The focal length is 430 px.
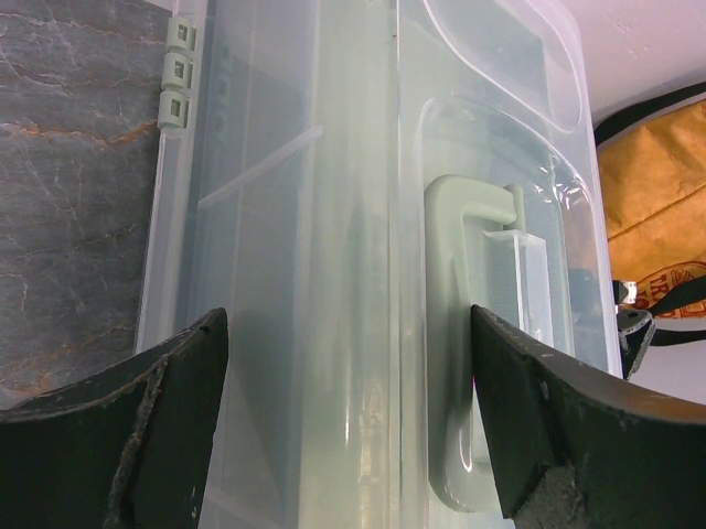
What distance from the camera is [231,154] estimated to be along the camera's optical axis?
175 millimetres

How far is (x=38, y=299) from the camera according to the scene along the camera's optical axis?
0.783 feet

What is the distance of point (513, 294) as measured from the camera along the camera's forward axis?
16.3 centimetres

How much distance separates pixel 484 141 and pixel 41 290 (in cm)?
24.8

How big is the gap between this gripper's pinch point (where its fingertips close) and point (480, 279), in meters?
0.050

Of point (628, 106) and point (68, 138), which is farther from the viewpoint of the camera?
point (628, 106)

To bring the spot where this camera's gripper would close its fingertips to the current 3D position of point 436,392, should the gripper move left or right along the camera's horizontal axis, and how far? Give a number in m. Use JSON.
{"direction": "right", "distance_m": 0.025}

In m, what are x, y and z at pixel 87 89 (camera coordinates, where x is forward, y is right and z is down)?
(0.271, -0.173, -0.112)

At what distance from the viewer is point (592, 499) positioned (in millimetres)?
75

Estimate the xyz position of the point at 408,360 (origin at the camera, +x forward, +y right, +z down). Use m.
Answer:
(0.124, 0.014, 0.027)

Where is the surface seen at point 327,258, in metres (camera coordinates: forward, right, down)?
(0.120, -0.009, -0.002)

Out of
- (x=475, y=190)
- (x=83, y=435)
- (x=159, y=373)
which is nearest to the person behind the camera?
(x=83, y=435)

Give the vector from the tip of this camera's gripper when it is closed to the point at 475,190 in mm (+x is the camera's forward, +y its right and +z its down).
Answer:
(13, 46, -48)

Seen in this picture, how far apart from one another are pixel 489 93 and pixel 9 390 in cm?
28.3

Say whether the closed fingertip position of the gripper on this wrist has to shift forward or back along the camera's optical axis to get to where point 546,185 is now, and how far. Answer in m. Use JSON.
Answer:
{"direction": "forward", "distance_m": 0.058}

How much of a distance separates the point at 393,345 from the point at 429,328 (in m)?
0.017

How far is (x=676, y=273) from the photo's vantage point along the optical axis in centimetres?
63.4

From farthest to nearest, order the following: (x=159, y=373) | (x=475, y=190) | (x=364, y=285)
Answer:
1. (x=475, y=190)
2. (x=364, y=285)
3. (x=159, y=373)

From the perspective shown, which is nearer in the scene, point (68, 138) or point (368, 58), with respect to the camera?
point (368, 58)

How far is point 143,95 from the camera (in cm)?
29.3

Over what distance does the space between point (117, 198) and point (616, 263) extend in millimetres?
610

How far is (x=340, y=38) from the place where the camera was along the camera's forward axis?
14.0 cm

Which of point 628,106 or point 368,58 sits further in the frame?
point 628,106

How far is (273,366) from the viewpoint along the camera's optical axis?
12.2 centimetres

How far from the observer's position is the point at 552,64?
0.235 m

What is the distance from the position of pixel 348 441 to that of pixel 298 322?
0.033 meters

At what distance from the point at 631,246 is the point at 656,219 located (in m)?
0.046
